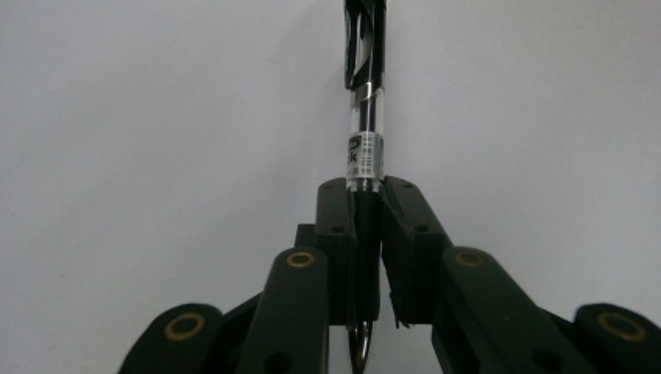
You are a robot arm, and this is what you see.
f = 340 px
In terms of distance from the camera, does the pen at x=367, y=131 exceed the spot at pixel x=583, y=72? no
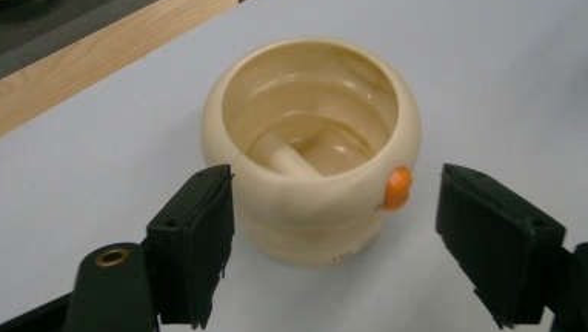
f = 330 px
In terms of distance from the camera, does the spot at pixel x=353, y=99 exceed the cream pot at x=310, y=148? no
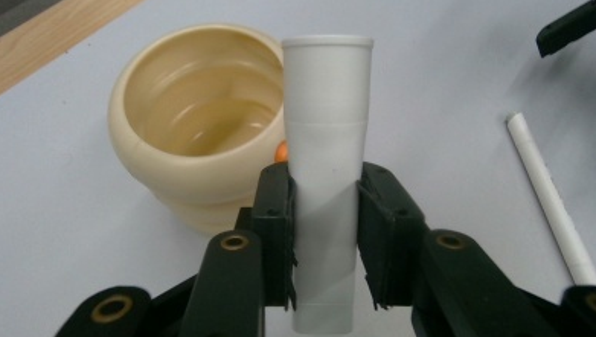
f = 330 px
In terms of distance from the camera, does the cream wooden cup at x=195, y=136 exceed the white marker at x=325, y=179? yes
